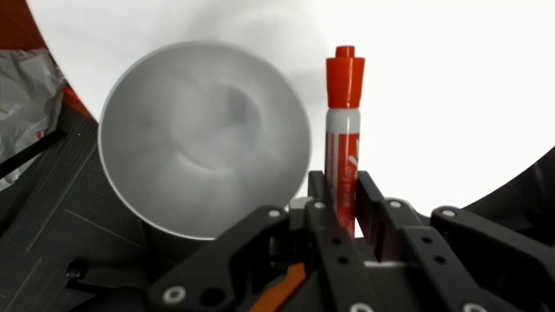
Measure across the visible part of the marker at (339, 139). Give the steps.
True size ≈ 1.5 cm
Edge pixels: (325, 139), (358, 141)
Size in the image = √((358 - 325)² + (141 - 139)²) = 33 px
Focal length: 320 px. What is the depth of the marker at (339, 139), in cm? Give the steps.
Distance from the camera = focal length · true size / size in the image = 320 · 1.5 / 33 = 14.5 cm
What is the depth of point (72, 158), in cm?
106.8
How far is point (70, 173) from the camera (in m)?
1.088
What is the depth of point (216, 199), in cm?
32.5
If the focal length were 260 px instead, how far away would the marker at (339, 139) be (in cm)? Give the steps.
Distance from the camera = focal length · true size / size in the image = 260 · 1.5 / 33 = 11.8 cm
